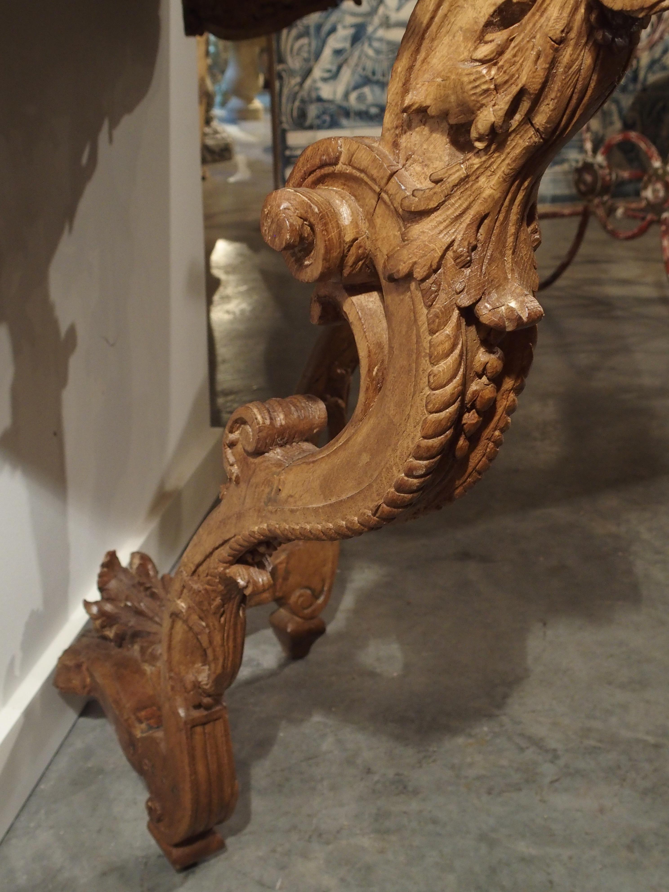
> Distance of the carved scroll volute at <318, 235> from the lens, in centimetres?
roughly 86.8 cm
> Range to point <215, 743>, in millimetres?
roughly 1061 mm
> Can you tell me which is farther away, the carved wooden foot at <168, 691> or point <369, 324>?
the carved wooden foot at <168, 691>
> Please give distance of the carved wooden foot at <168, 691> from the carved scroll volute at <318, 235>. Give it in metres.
roughly 0.392 m
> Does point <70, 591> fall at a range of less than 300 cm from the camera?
yes
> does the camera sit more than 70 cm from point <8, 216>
yes
